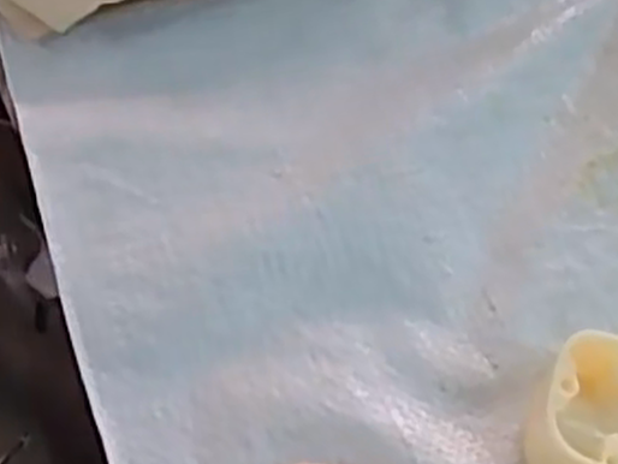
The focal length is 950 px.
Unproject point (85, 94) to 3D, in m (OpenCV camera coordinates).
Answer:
(-0.097, -0.061, 0.421)

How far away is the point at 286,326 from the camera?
0.353 m

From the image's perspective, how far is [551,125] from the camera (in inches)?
16.14

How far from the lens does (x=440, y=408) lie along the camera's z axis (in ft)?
1.116

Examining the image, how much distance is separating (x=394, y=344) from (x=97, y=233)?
0.118 meters

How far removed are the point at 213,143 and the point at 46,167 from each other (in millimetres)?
65

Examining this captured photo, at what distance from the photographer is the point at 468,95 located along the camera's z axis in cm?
41.6

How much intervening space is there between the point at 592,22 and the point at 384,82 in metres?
0.117

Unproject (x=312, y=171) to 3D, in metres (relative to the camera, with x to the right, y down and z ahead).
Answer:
(0.001, -0.025, 0.382)

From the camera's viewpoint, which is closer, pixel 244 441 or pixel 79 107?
pixel 244 441

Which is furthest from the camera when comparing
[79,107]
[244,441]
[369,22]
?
[369,22]

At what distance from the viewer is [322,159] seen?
1.266 feet

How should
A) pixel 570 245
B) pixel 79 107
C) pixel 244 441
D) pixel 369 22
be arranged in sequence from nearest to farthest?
pixel 244 441
pixel 570 245
pixel 79 107
pixel 369 22

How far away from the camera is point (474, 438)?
336 millimetres

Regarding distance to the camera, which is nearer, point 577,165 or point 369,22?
point 577,165

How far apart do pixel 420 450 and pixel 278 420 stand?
4.9cm

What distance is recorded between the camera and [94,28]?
0.446 metres

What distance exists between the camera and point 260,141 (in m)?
0.394

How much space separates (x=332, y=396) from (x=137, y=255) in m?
0.090

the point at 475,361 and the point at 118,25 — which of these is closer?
the point at 475,361

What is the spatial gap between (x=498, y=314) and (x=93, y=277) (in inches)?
5.93

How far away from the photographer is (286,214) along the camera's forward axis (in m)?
0.367

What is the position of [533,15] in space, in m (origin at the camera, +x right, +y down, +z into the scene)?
(0.111, -0.107, 0.454)
